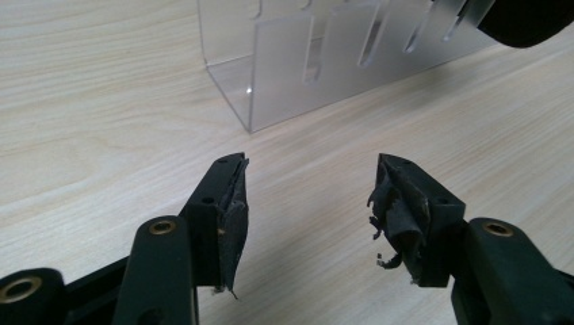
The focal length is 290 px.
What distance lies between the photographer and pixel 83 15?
0.701 feet

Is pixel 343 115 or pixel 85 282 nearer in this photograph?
pixel 85 282

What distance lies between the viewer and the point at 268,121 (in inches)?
6.61

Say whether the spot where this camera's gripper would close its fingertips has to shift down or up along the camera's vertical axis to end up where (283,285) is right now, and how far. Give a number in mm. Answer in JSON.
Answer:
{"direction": "down", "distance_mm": 46}

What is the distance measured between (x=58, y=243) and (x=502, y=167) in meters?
0.245

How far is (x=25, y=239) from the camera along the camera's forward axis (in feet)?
0.408

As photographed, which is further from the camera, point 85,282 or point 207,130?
point 207,130

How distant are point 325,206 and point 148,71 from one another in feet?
0.469

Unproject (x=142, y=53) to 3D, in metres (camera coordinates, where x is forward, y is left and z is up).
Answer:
(0.199, 0.098, 0.074)

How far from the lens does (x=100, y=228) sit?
13.1 centimetres

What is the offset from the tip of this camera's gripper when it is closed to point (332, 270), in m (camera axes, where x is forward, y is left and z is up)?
(0.021, -0.011, -0.042)

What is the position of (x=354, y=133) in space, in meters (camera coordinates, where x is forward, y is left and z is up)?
(0.183, -0.042, 0.018)

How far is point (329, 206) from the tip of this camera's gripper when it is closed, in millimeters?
44

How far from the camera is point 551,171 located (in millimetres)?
188

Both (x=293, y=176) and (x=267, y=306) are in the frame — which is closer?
(x=267, y=306)

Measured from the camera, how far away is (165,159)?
0.155 meters

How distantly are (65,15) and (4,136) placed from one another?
0.112 metres

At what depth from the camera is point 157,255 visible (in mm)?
60

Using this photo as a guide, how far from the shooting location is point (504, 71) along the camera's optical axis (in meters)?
0.247

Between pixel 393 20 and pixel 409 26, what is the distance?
1.9 cm

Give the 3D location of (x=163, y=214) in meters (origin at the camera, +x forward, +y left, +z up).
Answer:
(0.139, 0.059, -0.025)

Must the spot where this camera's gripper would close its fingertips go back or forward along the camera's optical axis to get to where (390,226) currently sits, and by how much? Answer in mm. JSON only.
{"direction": "back", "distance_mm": 29}

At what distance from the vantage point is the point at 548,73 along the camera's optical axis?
0.255m

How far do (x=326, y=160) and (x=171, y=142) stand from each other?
3.45 inches

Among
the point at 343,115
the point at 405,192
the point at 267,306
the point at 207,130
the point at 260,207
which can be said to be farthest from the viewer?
the point at 343,115

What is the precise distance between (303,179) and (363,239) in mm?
43

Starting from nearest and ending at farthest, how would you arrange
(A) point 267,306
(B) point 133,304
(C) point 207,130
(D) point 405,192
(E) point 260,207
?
1. (B) point 133,304
2. (D) point 405,192
3. (A) point 267,306
4. (E) point 260,207
5. (C) point 207,130
